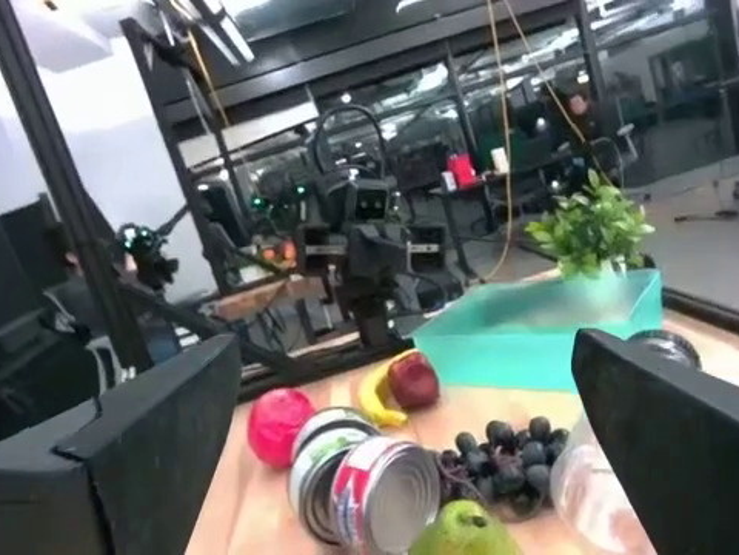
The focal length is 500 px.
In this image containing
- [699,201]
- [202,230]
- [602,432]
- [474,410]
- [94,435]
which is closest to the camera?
[94,435]

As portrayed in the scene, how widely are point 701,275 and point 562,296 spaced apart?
9.155ft

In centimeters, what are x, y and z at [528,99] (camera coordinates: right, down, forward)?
(140.2, -156.5, 436.9)

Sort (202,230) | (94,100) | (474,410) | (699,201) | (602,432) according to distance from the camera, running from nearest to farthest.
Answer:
(602,432) → (474,410) → (202,230) → (94,100) → (699,201)

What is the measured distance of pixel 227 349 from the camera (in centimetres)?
9.8

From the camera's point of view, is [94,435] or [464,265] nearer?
[94,435]

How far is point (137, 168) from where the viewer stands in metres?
3.119

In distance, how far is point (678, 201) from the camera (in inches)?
169.52

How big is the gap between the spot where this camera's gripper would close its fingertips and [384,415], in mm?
462

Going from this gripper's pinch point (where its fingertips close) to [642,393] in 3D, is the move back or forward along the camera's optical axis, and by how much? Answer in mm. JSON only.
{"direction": "back", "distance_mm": 25}

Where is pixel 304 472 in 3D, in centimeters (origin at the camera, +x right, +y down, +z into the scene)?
(-4.9, 14.7, 37.7)

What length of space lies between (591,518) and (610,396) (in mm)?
264

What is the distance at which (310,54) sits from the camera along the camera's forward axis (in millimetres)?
4343

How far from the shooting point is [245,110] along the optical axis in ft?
14.485

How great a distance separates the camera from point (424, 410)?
568 mm

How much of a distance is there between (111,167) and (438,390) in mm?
3151

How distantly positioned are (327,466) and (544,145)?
443.4 cm

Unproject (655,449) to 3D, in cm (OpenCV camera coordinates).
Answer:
(4.7, 2.8, 8.1)

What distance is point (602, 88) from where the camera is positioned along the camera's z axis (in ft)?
14.282

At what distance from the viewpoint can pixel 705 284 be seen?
2.734 metres

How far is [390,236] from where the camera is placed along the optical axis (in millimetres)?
592

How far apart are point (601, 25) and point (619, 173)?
4.258ft

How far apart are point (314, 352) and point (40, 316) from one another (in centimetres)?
54.6

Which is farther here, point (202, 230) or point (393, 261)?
point (202, 230)

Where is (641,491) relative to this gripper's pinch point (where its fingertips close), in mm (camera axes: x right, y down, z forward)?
(36, 19, -24)

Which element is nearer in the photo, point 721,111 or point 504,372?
point 504,372

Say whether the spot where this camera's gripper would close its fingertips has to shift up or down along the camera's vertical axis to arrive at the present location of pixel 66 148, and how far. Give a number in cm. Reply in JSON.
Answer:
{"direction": "up", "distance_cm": 20.4}
